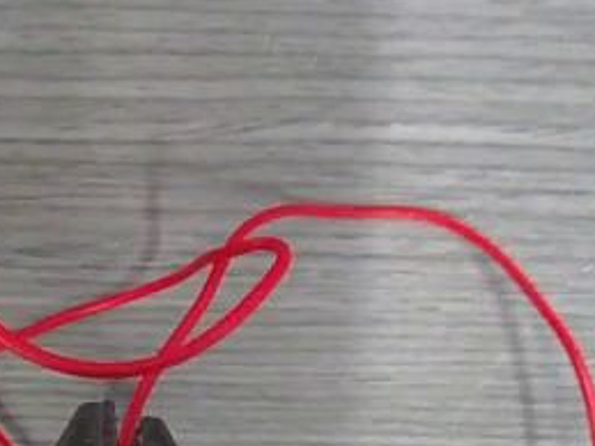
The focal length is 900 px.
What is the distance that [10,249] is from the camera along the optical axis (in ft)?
0.471

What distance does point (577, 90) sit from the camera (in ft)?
0.512

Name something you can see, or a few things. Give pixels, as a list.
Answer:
- looped red cable (410, 214)

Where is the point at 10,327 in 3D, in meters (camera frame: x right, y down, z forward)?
(-0.048, 0.017, 0.145)

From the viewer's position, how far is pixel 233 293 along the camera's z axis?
0.496 feet

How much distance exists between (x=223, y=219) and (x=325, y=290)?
21 millimetres

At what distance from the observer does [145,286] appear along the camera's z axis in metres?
0.148

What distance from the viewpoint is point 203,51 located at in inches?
5.69

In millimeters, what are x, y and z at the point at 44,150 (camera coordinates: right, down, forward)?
(-40, -12, 142)

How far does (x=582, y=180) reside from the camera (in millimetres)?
159

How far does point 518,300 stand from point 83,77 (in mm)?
81

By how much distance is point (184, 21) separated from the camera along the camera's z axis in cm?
14.3

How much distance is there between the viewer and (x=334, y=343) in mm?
156

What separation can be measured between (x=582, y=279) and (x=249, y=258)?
0.056 m
